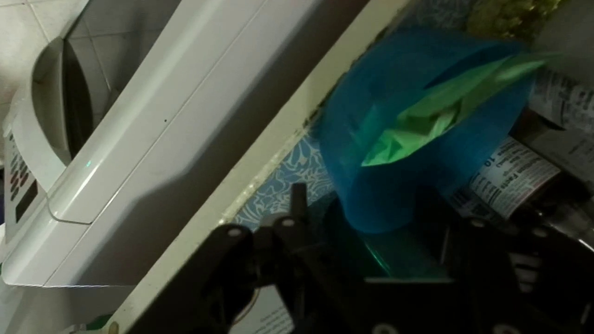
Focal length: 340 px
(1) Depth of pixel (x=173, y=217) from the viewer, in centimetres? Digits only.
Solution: 32
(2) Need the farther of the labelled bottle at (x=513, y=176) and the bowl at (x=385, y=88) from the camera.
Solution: labelled bottle
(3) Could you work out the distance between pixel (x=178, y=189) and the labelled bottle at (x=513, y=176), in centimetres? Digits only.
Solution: 26
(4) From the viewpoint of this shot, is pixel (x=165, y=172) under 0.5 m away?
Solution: Yes.
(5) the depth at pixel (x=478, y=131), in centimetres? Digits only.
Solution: 21
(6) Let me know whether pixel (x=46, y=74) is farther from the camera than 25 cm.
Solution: Yes.
